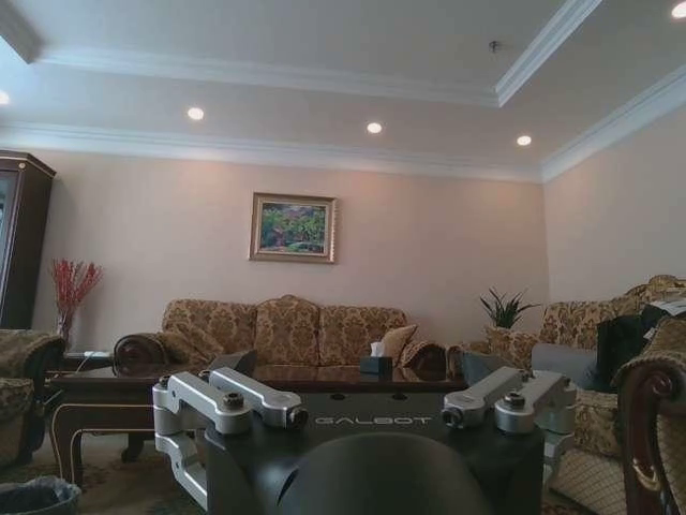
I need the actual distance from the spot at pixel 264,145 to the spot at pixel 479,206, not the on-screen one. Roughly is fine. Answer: The segment joining the spot at pixel 264,145 and the spot at pixel 479,206 has a length of 219 centimeters.
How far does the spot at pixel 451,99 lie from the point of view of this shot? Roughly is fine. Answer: The camera depth at the spot at pixel 451,99 is 321 centimeters.
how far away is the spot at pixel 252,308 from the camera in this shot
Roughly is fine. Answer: The distance from the camera to the spot at pixel 252,308 comes out to 348 centimeters.
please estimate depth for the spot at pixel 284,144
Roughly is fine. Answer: The distance from the camera to the spot at pixel 284,144 is 398 centimeters.
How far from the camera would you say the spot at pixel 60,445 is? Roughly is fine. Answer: The z-distance from the camera to the spot at pixel 60,445 is 153 centimeters.
